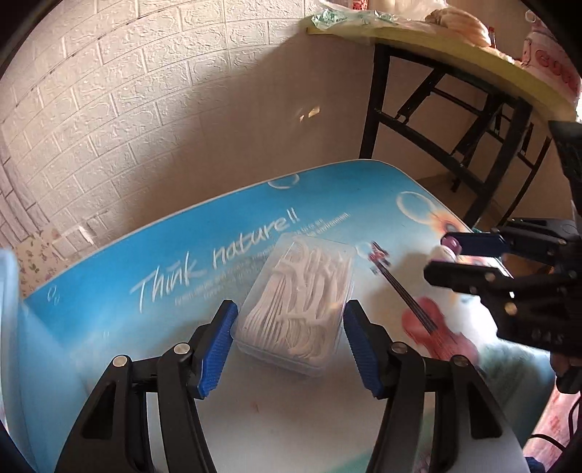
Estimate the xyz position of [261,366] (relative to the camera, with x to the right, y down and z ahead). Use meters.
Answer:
(-0.017, 0.069, 0.115)

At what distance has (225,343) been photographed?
93 millimetres

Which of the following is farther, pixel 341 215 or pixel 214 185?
pixel 214 185

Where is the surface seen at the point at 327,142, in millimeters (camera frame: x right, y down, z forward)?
(124, -344, 677)

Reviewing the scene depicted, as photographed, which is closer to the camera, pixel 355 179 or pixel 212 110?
pixel 355 179

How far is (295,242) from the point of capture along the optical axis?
0.458 ft

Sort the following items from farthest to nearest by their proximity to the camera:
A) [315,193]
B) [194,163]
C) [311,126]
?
[311,126]
[194,163]
[315,193]

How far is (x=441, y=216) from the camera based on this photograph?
0.634 ft

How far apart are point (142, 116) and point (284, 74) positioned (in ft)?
1.235

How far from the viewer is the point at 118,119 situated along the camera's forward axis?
1.167ft

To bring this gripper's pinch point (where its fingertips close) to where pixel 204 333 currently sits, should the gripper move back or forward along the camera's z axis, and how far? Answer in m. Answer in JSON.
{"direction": "back", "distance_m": 0.045}

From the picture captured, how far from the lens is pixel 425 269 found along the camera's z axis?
0.425 feet

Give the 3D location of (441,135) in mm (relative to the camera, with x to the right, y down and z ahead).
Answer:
(718, -526, 786)

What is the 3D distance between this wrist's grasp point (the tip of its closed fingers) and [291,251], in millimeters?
32

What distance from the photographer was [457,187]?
109.8 cm

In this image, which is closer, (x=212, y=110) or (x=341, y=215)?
(x=341, y=215)

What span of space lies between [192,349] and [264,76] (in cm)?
60.0

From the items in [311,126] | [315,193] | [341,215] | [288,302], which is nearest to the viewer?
[288,302]

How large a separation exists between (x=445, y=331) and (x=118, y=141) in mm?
692

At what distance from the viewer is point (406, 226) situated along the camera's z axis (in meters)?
0.184

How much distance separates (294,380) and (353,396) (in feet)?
0.116

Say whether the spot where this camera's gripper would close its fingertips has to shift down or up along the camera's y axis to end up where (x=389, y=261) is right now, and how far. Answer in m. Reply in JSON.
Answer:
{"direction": "up", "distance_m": 0.024}

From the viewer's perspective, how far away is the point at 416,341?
4.68 inches

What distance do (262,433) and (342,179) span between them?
0.235 m

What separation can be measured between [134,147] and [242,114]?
11.82 inches

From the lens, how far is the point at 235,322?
4.23 inches

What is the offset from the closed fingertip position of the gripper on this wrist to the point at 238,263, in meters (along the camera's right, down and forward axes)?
(-0.038, -0.023, 0.032)
